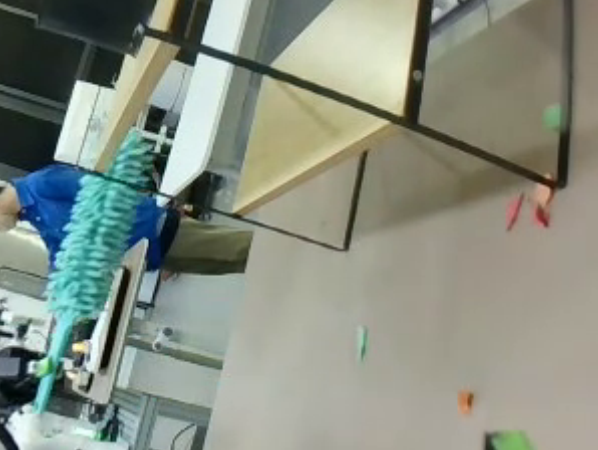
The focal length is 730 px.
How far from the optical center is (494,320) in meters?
0.614

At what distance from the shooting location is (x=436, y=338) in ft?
2.266

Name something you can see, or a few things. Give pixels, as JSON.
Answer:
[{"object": "shelf", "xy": [342, 89]}]

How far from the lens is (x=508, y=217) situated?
0.640m

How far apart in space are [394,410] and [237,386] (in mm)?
502

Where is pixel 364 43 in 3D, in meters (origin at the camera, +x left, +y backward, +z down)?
(-0.059, -0.617, -0.155)

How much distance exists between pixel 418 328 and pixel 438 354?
0.051m

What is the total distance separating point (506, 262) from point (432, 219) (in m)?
0.148

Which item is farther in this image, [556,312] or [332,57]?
[332,57]

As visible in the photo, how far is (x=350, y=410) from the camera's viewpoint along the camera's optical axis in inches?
31.42

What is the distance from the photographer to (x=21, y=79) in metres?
5.273

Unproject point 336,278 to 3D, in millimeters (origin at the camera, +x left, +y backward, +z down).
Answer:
(-49, -942, 68)

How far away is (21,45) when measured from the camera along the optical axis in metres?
5.279

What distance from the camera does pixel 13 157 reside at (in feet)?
17.284

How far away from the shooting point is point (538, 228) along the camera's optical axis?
0.596m

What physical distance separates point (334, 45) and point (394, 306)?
284mm
